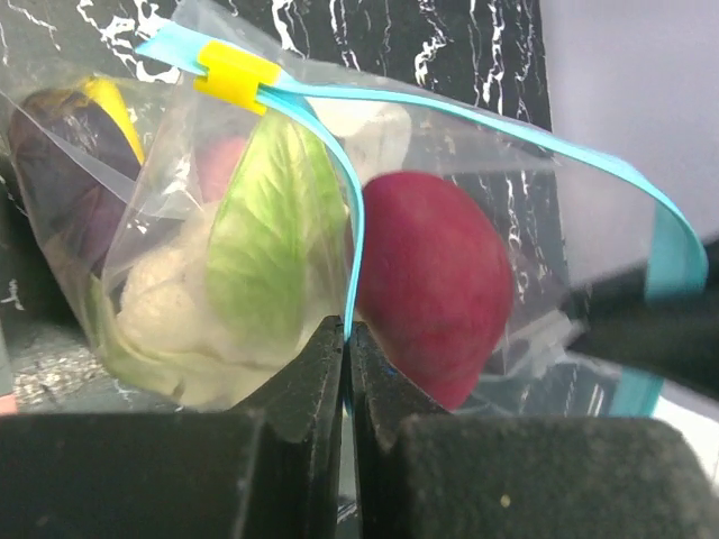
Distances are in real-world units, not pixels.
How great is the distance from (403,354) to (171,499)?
0.134m

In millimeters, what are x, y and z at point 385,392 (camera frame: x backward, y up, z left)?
(-89, -22, -5)

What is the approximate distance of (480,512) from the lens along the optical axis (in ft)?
0.098

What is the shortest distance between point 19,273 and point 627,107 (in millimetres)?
660

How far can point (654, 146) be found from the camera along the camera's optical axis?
599mm

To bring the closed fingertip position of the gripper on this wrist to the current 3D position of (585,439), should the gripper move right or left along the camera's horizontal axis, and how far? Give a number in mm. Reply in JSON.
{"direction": "right", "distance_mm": 20}

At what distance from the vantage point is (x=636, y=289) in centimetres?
14.8

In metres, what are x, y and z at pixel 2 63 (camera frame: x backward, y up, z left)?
(-0.239, 0.104, 0.179)

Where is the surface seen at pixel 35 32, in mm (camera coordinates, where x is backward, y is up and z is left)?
(-249, 124, 169)

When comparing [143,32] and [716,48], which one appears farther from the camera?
[716,48]

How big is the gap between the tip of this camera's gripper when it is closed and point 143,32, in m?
0.244

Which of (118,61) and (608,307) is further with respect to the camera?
(118,61)

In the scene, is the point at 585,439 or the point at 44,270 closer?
the point at 585,439

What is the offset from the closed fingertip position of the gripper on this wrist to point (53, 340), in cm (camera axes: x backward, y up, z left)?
(-10.6, -1.9, 15.9)

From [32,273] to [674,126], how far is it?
66.1 cm

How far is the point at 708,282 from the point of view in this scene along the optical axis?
0.140 meters

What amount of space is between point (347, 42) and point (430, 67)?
0.342 ft

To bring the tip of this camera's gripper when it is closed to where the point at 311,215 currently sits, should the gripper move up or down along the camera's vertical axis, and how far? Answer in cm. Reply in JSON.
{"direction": "up", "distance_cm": 3.6}

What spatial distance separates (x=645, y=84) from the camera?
591mm

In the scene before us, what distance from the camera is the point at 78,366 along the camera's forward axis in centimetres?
26.2

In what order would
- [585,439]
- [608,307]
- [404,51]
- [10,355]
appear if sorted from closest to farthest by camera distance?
[585,439], [608,307], [10,355], [404,51]

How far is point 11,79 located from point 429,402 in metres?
0.274

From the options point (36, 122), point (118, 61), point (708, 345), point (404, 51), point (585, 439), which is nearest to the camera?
point (585, 439)

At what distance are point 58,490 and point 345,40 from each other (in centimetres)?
41.0

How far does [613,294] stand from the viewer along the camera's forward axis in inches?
5.96

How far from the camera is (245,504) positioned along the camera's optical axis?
0.031m

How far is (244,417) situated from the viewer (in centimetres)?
3.5
